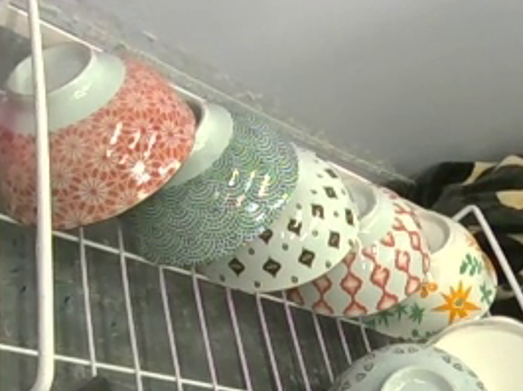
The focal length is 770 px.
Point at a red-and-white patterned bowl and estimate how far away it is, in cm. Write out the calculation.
Pixel: (383, 273)
Edges: (340, 315), (400, 199)
Size in the image = sqrt((400 - 340)**2 + (315 - 199)**2) = 131 px
Real size ~ 9.1 cm
Depth = focal length * real size / size in the image = 770 * 9.1 / 131 = 53.5 cm
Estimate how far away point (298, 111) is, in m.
0.78
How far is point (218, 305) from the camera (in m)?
0.55
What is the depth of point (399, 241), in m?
0.53
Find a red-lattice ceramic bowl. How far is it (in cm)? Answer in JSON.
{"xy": [121, 127], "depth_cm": 37.9}
